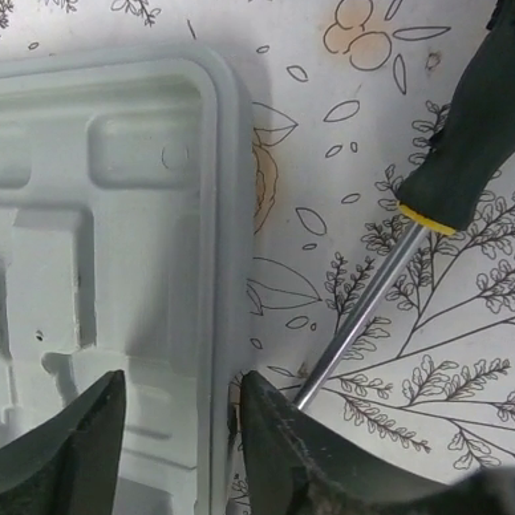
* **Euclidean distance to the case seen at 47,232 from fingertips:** 5.7 cm
